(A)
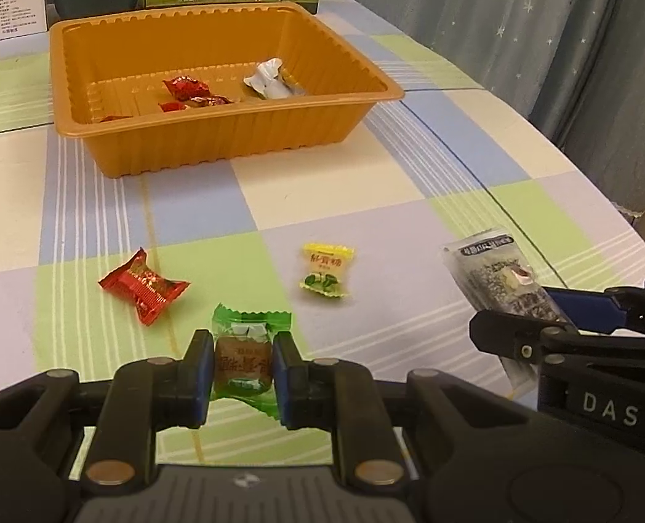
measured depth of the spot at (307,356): 250mm
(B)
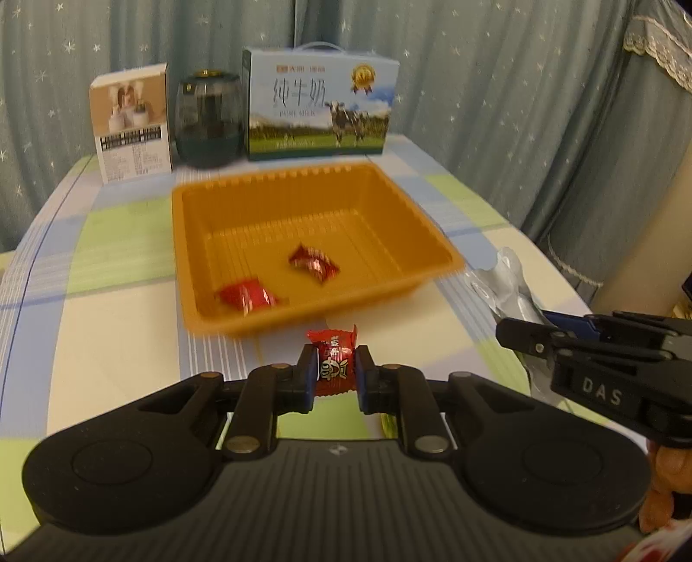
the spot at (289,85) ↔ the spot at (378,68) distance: 167mm
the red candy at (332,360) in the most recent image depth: 142mm
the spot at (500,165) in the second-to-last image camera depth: 436mm
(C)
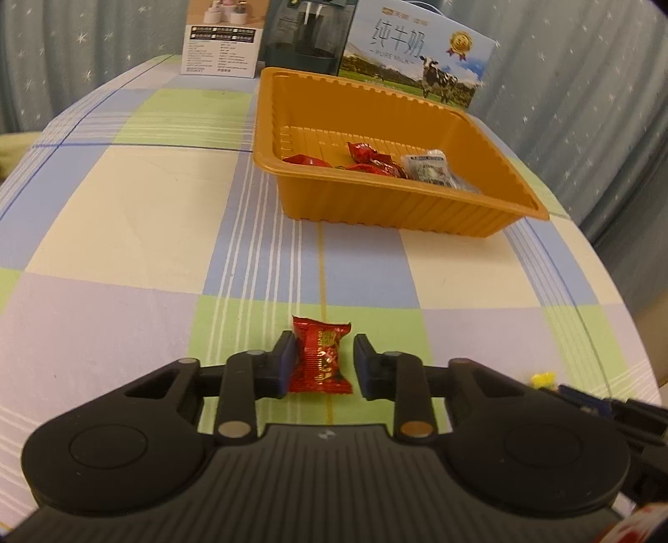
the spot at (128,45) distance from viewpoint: 514mm
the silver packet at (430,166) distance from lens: 289mm
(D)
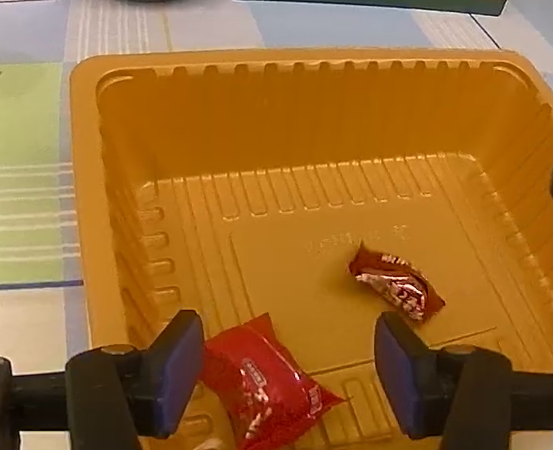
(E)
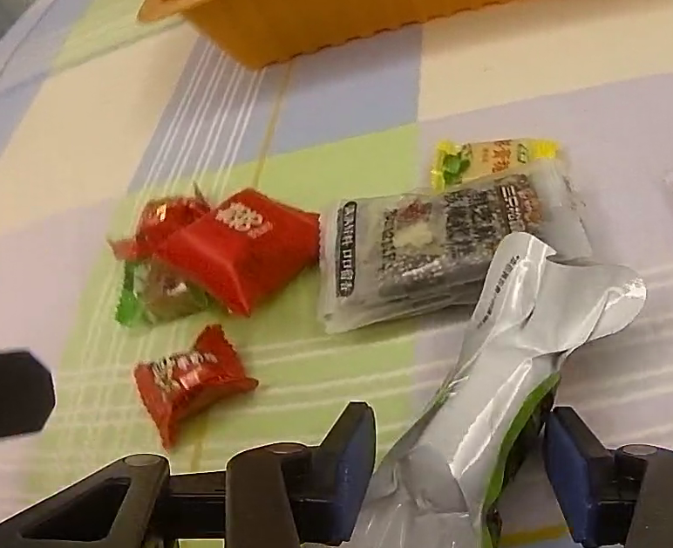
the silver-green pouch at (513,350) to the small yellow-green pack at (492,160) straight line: 103mm
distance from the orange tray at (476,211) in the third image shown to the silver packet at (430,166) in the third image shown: 76mm
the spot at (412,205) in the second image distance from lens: 376mm
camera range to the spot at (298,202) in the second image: 411mm
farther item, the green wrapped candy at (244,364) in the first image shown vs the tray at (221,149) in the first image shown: the tray
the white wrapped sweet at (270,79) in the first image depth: 408mm
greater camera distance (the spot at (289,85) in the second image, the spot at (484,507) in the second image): the spot at (289,85) in the second image
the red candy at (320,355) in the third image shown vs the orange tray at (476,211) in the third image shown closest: the red candy
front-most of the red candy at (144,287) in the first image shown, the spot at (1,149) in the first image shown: the red candy at (144,287) in the first image shown
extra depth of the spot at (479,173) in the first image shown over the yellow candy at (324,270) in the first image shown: 138mm
